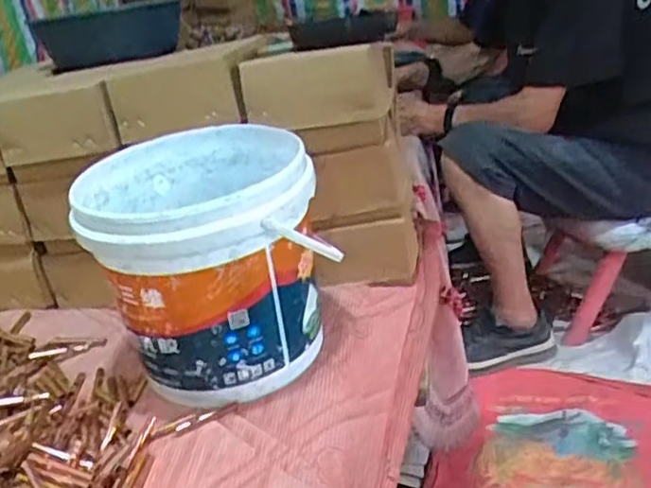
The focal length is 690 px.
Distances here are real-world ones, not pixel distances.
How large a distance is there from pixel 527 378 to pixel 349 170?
0.84 meters

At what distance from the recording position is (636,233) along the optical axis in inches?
54.03

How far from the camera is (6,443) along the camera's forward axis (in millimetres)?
563

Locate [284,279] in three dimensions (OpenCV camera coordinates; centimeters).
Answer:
(-3.6, 3.1, 60.0)

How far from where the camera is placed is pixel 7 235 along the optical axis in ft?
2.57

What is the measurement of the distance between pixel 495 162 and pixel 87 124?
0.72 metres

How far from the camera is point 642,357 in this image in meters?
1.38

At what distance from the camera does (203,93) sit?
2.148ft

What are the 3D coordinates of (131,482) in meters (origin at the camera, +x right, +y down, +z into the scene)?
(-0.151, 0.187, 0.541)

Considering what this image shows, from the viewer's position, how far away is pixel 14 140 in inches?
28.58

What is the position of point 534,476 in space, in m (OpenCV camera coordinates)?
(0.340, 0.378, 1.127)

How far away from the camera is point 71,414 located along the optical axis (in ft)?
2.04

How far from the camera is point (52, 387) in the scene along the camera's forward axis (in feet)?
2.19

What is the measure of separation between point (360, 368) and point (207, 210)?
0.24 meters

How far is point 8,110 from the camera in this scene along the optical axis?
0.71 m

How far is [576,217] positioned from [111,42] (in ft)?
2.89

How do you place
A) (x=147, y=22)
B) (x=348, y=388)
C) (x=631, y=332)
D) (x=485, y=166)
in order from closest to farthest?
1. (x=348, y=388)
2. (x=147, y=22)
3. (x=485, y=166)
4. (x=631, y=332)

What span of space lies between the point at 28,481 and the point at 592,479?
2.973ft

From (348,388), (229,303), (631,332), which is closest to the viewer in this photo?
(229,303)

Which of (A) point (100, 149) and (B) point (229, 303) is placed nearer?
(B) point (229, 303)

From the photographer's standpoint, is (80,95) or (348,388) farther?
(80,95)

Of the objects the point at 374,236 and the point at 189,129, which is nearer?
the point at 189,129

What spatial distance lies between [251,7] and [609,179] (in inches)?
52.96
